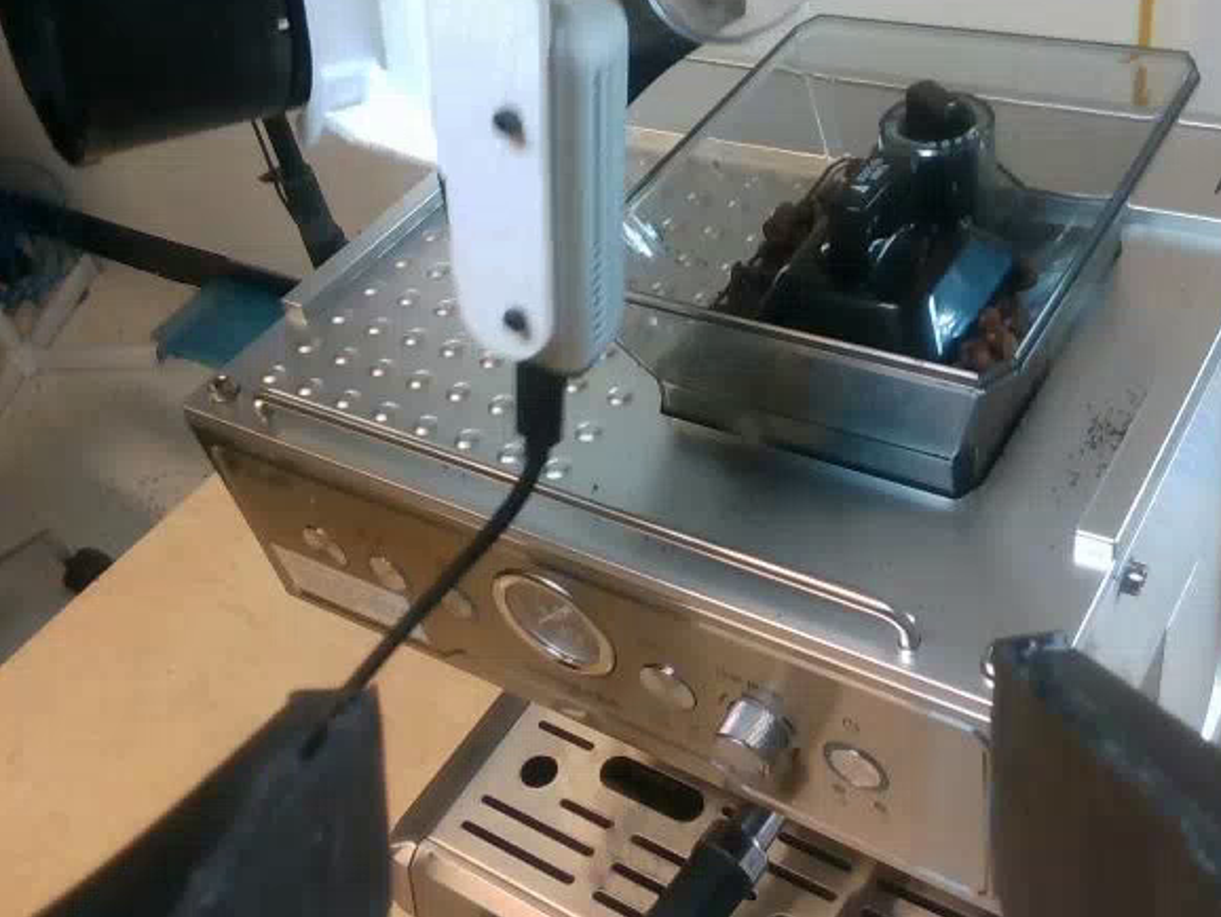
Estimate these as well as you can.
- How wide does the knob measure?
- 2.0 centimetres
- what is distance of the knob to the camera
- 36.3 centimetres
